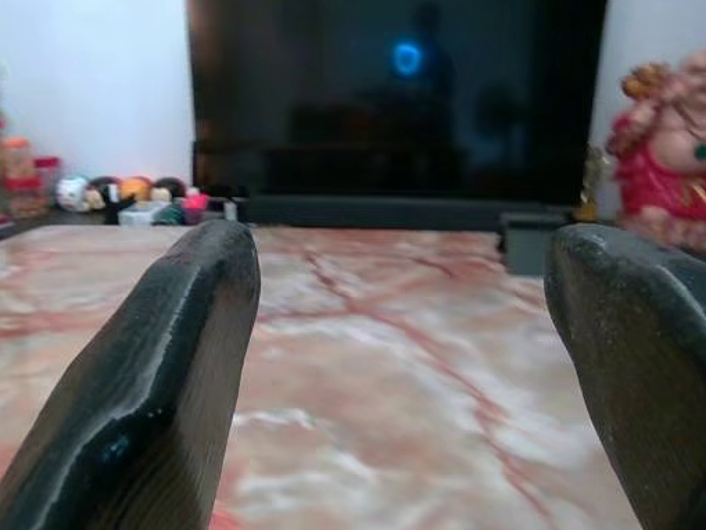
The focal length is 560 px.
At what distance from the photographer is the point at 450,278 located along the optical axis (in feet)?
2.063

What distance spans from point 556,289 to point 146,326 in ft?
0.234

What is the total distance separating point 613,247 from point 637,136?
1.427 m

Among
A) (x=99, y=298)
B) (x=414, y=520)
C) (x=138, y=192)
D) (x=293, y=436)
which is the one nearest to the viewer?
(x=414, y=520)

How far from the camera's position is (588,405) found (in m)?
0.095

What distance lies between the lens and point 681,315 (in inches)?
2.65

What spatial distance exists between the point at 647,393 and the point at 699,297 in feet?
0.047

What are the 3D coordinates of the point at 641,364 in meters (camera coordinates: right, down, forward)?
(0.037, 0.013, 0.075)

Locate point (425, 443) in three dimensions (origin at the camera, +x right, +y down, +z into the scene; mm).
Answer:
(43, 107, 340)

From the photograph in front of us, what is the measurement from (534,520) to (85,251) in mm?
683

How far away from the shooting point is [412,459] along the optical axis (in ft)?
1.067

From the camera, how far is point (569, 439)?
1.143 feet

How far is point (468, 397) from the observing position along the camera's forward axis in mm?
390

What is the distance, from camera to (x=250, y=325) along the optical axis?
0.092 metres

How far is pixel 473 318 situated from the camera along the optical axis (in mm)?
520

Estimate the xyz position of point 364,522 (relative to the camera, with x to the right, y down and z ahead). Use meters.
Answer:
(0.005, 0.127, 0.277)

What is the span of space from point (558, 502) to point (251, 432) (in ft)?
0.578

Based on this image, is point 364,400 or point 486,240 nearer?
point 364,400

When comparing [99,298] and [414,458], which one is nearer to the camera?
[414,458]

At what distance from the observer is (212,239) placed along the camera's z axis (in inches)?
3.27

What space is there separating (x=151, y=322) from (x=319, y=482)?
26.5 centimetres

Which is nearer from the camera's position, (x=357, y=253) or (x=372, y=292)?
(x=372, y=292)

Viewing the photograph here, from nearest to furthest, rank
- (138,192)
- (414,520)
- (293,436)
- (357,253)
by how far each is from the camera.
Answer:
(414,520) < (293,436) < (357,253) < (138,192)
